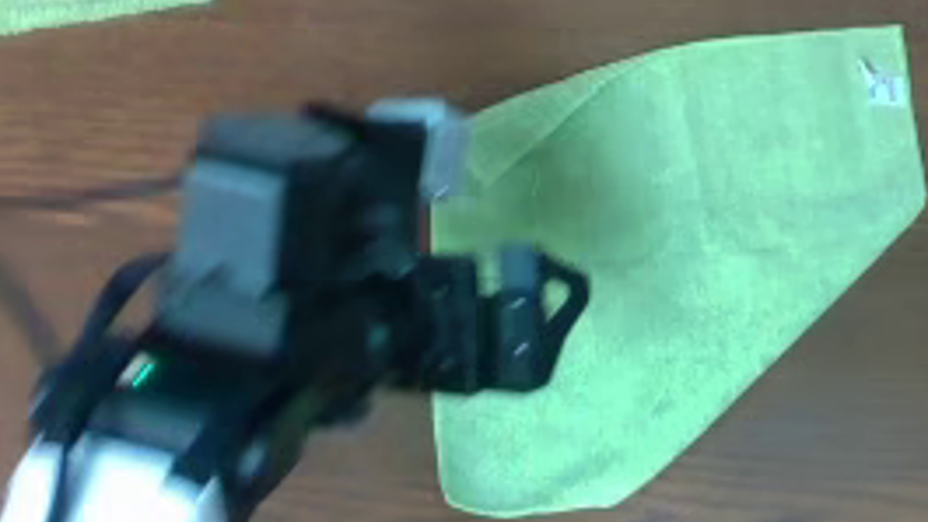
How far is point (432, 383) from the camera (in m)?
0.70
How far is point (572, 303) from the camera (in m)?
0.76
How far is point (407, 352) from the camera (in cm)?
69.0
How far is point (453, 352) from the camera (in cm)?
69.4
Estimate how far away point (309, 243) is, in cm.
60.8
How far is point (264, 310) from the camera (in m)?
0.59
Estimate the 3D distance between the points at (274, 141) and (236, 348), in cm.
7.9
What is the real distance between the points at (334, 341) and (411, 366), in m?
0.06
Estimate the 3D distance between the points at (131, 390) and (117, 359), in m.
0.02
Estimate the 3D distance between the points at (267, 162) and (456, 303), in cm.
13.4
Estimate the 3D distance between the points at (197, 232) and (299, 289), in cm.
4.7
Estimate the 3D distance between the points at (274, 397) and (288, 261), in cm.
5.5
